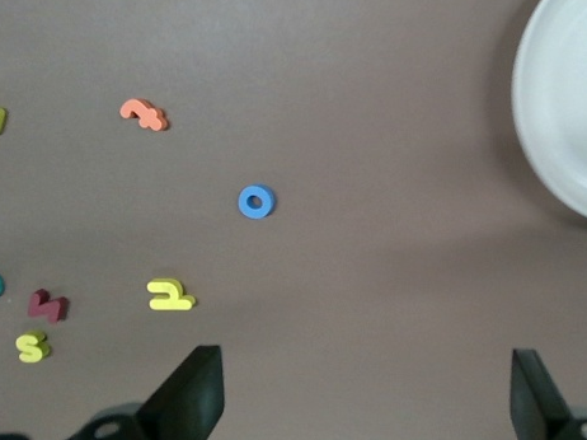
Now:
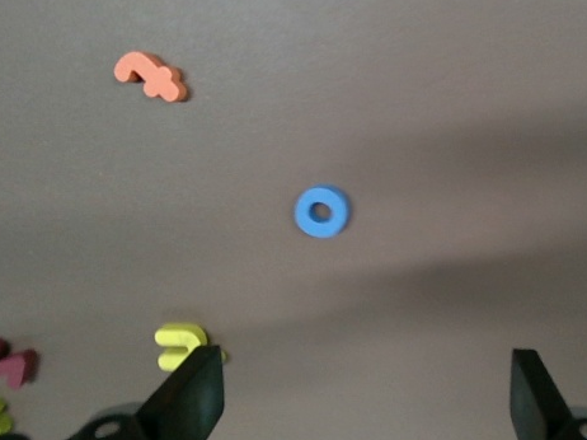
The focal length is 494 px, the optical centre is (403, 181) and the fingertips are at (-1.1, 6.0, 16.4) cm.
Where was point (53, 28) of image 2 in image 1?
[80, 83]
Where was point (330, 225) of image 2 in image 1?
[262, 210]
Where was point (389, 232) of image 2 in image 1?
[301, 215]
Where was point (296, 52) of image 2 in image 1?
[238, 98]
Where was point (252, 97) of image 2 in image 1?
[209, 127]
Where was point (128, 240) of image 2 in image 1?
[130, 222]
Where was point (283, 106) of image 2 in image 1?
[230, 133]
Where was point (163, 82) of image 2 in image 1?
[151, 118]
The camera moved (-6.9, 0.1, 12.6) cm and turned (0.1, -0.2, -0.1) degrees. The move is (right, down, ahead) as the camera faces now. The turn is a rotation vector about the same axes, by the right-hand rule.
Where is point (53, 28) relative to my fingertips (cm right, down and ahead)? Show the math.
In image 1: (80, 83)
Lens distortion: small
With the camera's turn undone = (80, 83) rotated by (-0.1, 0.2, 0.1) degrees = (83, 84)
Shift in y = 84 − 28 = 56 px
Pixels from centre = 84 − 181 = -97 px
Depth = (focal length × move down − pixels from centre × move ahead) / shift = (494 × 0.1 − (-97) × 12.6) / 56 = (49.4 − (-1222.2)) / 56 = 1271.6 / 56 = 22.7 cm
Right of the camera ≈ -16.3 cm
Down from the camera ≈ -7.1 cm
From the fingertips = (right, down, depth) − fingertips = (-16.3, -7.1, 22.7) − (-1.1, 6.0, 16.4) = (-15.2, -13.1, 6.3) cm
Between the fingers? no
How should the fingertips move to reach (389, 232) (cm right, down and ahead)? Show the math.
In image 1: (301, 215)
Lens distortion: small
With the camera's turn undone = (301, 215) rotated by (-0.1, 0.2, 0.1) degrees = (303, 216)
Shift in x = 303 − 389 = -86 px
Pixels from centre = 303 − 403 = -100 px
Depth = (focal length × move right − pixels from centre × move ahead) / shift = (494 × (-6.9) − (-100) × 12.6) / (-86) = (-3408.6 − (-1260)) / (-86) = -2148.6 / (-86) = 25.0 cm
Right of the camera = (x − centre x) × depth / focal length = (389 − 403) × 25.0 / 494 = -0.7 cm
Down from the camera = (y − centre y) × depth / focal length = (232 − 181) × 25.0 / 494 = 2.6 cm
From the fingertips = (right, down, depth) − fingertips = (-0.7, 2.6, 25.0) − (-1.1, 6.0, 16.4) = (0.4, -3.4, 8.6) cm
Between the fingers? no
